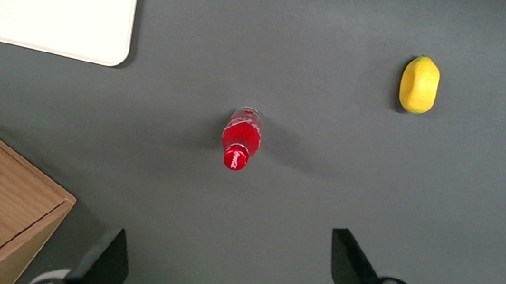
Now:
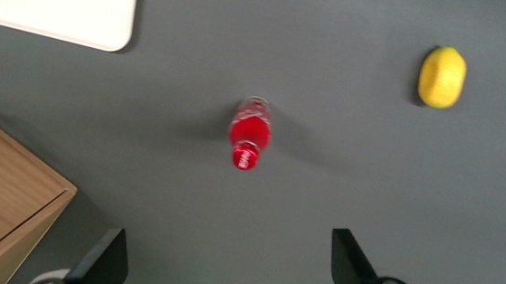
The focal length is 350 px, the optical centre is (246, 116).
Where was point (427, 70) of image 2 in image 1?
[406, 78]
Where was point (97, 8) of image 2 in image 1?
[98, 26]
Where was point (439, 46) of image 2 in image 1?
[415, 56]
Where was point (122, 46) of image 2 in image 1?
[121, 61]
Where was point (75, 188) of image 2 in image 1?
[74, 198]
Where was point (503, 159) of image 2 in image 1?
[482, 162]
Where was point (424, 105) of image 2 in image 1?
[404, 111]
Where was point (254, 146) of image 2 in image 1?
[244, 149]
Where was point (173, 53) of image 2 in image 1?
[169, 67]
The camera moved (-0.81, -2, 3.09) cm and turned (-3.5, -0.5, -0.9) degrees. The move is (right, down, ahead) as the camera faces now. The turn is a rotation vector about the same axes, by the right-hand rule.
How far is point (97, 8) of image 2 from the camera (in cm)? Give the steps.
In image 1: (98, 26)
Lens distortion: small
With the camera's turn undone = (98, 26) rotated by (3.5, 0.5, 0.9) degrees = (101, 1)
Disparity in y = 1 − 8 = -7 px, too small to triangulate
Depth by eye ≈ 52.4 cm
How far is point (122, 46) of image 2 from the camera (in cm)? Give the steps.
In image 1: (121, 61)
Lens distortion: small
With the camera's turn undone = (121, 61) rotated by (3.5, 0.5, 0.9) degrees = (124, 37)
Disparity in y = 37 − 46 = -9 px, too small to triangulate
Depth by eye ≈ 53.5 cm
